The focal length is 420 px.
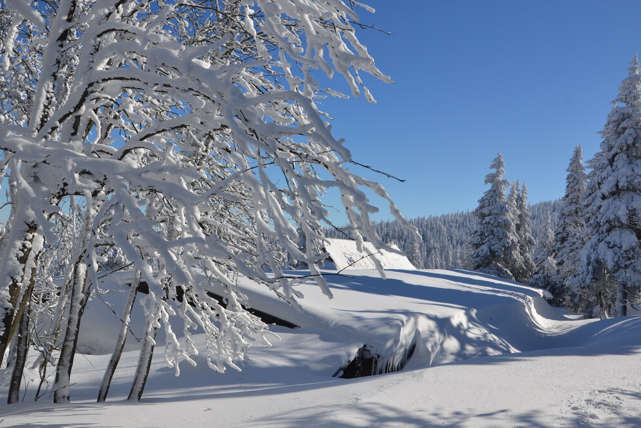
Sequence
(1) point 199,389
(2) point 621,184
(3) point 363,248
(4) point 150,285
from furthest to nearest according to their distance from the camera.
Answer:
(2) point 621,184 > (1) point 199,389 > (3) point 363,248 > (4) point 150,285

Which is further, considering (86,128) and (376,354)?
(376,354)

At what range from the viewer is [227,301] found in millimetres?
4906

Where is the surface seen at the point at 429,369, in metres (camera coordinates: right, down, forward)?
(1.57, 2.26, 6.16)

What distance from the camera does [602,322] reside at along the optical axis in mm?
15472

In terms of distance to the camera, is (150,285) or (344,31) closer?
(150,285)

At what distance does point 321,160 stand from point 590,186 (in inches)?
961

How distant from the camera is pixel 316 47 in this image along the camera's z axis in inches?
115

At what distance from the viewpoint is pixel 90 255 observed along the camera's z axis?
91.4 inches

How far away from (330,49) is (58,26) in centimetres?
220

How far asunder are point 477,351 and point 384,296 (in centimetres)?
320

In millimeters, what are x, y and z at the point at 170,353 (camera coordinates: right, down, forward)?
(-1928, 1789, 5407)

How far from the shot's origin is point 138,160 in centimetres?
455

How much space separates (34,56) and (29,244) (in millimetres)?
3852

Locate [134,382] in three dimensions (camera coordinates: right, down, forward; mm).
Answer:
(-2550, 2306, 5746)

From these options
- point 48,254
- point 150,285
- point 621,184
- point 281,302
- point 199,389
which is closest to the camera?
point 150,285

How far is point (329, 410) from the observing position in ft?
13.2

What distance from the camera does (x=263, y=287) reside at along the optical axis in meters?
10.9

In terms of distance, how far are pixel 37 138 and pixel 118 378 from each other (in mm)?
6189

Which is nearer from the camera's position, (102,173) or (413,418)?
(102,173)

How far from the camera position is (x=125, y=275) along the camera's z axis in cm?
1236

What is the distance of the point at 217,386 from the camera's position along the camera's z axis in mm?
6719

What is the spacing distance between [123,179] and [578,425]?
457 centimetres
